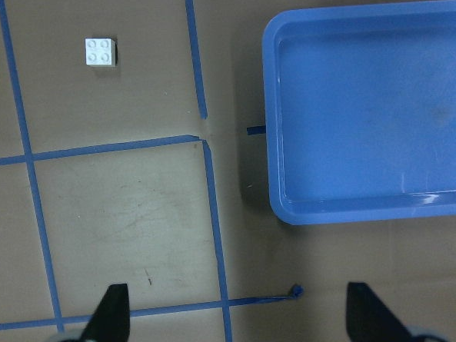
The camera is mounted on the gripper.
**tcp to the tray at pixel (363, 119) along the approach axis, how far
I need it in centimeters. Tell me briefly.**
Approximately 31.9 cm.

**how much sideways and how much vertical for the gripper to target the tray
I need it in centimeters. Tell me briefly.**
The move is 18.7 cm right and 7.6 cm up.

